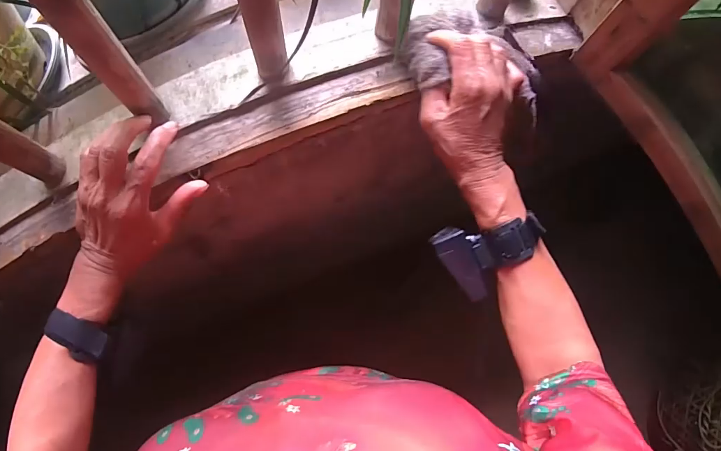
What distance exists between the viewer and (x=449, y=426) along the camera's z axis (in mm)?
232

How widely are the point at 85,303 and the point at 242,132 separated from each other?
0.200m

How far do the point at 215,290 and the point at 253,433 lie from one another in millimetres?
507

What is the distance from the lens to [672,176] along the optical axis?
35.7 centimetres

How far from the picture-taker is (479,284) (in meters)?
0.377

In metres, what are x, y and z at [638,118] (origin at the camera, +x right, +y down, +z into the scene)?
(0.282, -0.114, 0.361)

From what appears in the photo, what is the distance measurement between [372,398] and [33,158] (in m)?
0.333

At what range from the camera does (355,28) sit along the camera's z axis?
377 millimetres

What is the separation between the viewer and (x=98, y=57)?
0.226 meters

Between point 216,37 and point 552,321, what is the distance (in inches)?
16.91

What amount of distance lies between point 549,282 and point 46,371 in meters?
0.438

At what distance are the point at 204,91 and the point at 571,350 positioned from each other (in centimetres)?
39.7

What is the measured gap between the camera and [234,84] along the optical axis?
356mm

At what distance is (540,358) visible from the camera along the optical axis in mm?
345

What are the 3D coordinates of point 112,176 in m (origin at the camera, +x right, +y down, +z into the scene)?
(-0.184, -0.040, 0.282)

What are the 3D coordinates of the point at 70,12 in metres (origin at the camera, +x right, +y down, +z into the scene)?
(-0.160, -0.127, 0.181)

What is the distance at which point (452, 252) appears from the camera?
1.223 feet

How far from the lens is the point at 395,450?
0.693 ft
